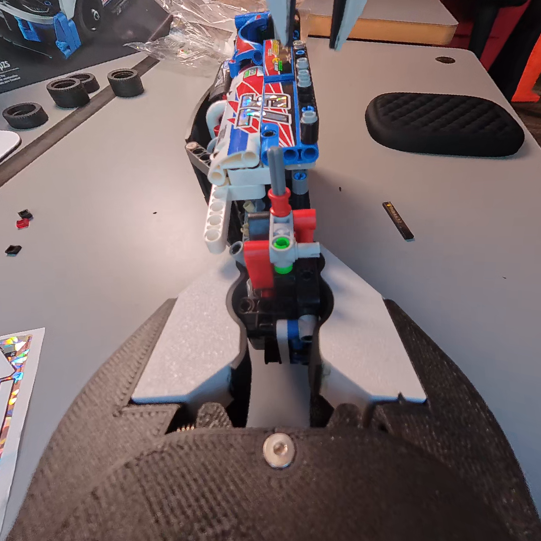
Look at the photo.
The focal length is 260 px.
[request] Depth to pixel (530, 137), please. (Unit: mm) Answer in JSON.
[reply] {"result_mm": 325}
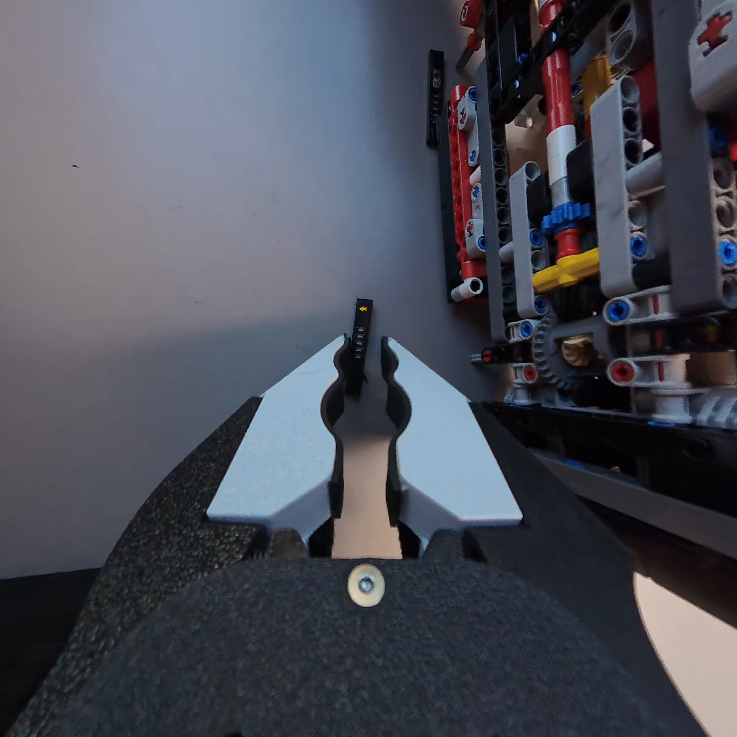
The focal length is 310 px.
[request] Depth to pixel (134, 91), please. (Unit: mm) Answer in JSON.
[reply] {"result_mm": 143}
